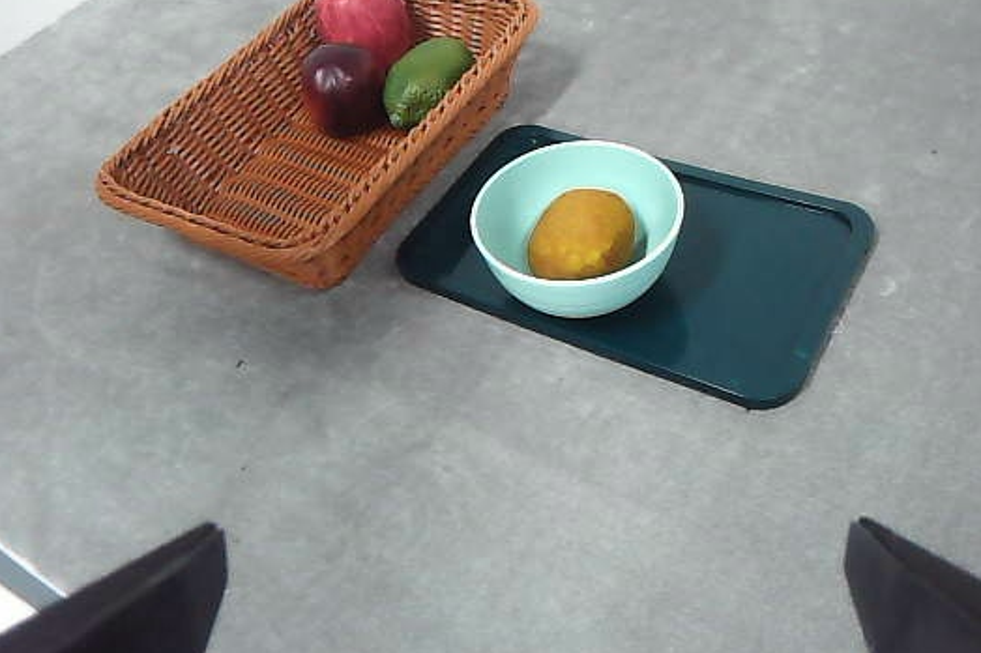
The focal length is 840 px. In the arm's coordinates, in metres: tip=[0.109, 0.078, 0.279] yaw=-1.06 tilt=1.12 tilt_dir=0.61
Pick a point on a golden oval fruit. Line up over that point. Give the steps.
Golden oval fruit: at (583, 232)
Where the gripper would land: below the image
Error right in the image ~ -0.011 m
Error up in the image ~ 0.307 m
Image right, in the arm's axes = (cos(yaw), sin(yaw)) = (cos(-1.06), sin(-1.06)) = (0.489, -0.872)
Image up, in the arm's axes = (-sin(yaw), cos(yaw)) = (0.872, 0.489)
Move = error right * image right + error up * image up = -0.011 * (0.489, -0.872) + 0.307 * (0.872, 0.489) = (0.262, 0.160) m
Target = tip + move = (0.109, 0.078) + (0.262, 0.160) = (0.371, 0.238) m
Distance to move = sqrt(0.262**2 + 0.160**2) = 0.307 m
Lined up before moving (within 0.02 m)? 0.307 >= 0.02, so no
